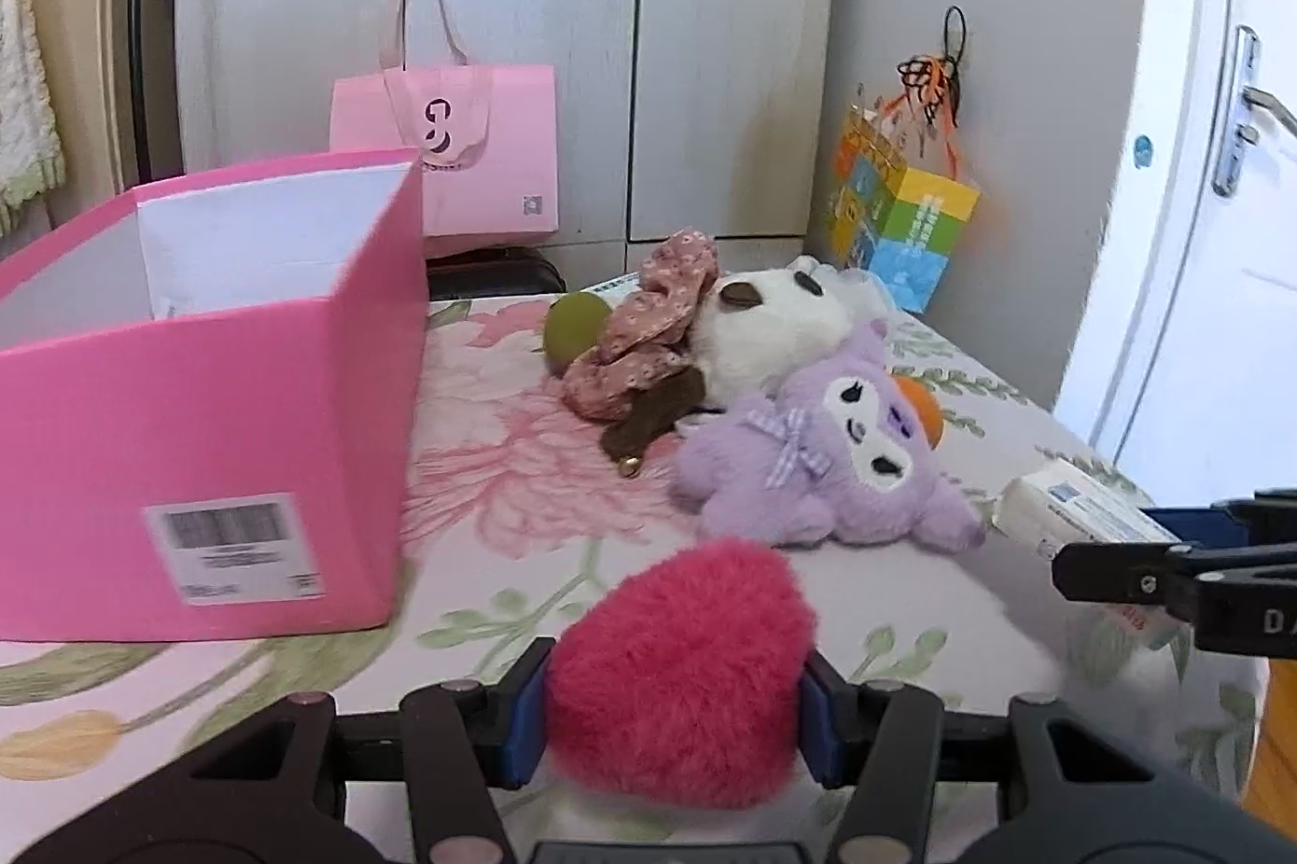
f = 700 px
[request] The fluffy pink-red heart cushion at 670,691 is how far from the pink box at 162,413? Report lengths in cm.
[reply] 14.4 cm
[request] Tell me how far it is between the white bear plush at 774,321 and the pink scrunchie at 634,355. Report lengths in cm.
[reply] 6.5 cm
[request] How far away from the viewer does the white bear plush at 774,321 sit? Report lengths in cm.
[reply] 30.4 cm
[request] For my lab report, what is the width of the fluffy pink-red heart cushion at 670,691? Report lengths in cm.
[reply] 4.6 cm
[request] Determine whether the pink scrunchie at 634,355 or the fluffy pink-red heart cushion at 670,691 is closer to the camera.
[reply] The fluffy pink-red heart cushion
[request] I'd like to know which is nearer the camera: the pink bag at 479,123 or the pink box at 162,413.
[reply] The pink box
